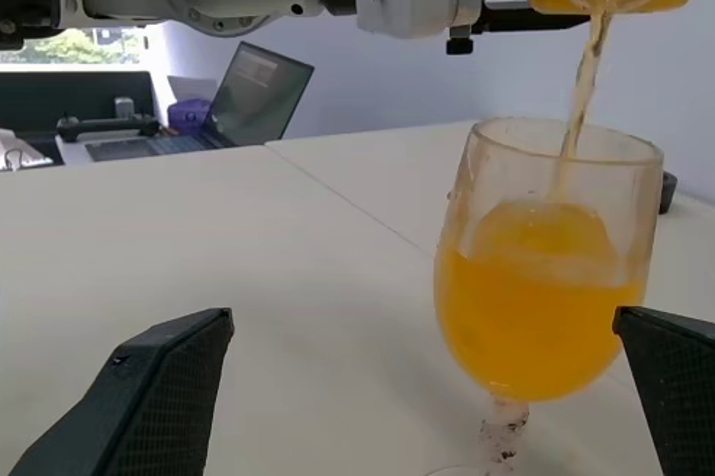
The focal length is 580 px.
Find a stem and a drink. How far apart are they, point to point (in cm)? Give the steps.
Stem: pixel (501, 431), depth ~ 22.0 cm
Drink: pixel (527, 301), depth ~ 17.5 cm
Difference in the image plane ~ 5.2 cm
Depth difference = 22.0 - 17.5 = 4.5 cm
Straight-line distance = sqrt(difference in the image plane**2 + depth difference**2) = sqrt(5.2**2 + 4.5**2) = 6.9 cm
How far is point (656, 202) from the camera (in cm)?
17.9
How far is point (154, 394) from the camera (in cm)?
7.0
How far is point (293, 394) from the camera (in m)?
0.317
